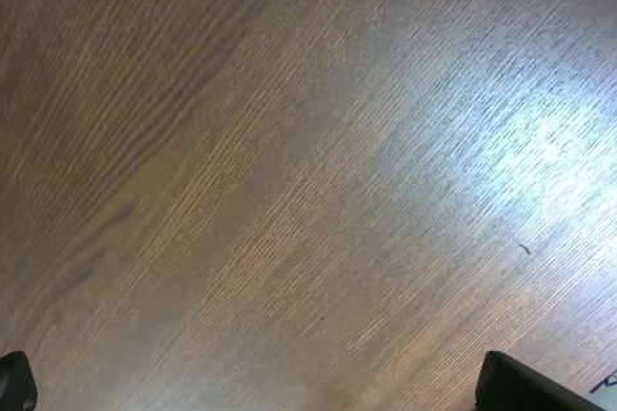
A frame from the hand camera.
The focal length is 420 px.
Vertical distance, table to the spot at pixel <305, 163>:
0 centimeters
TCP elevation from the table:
17 centimeters
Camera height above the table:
25 centimeters
